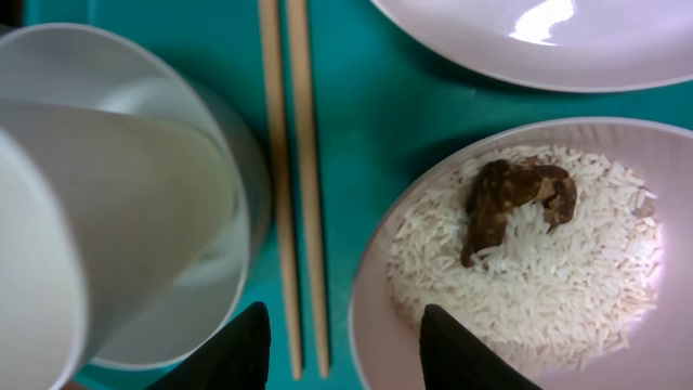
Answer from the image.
A person stands in front of the camera, facing it. Which of their hands, left or right, is nearer to the small white dish seen at 559,44?
(1) right
(2) left
2
If a spotlight crossed the photo starting at the right edge, would it light the small white dish seen at 559,44 after or before lighting the centre?
(1) after
(2) before
2
